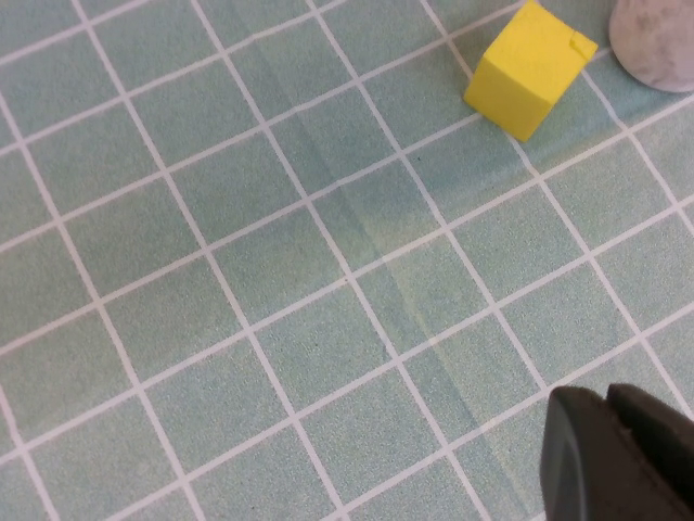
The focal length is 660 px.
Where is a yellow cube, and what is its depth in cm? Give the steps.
Position in the image: (538, 54)
Opposite edges: (492, 43), (561, 96)
Apparent size = √((561 - 492)² + (96 - 43)²) = 87 px
Physical size ≈ 3.5 cm
Depth = focal length · physical size / apparent size = 660 · 3.5 / 87 = 26.6 cm
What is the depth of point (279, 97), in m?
0.299
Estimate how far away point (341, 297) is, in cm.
27.7
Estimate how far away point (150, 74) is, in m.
0.299
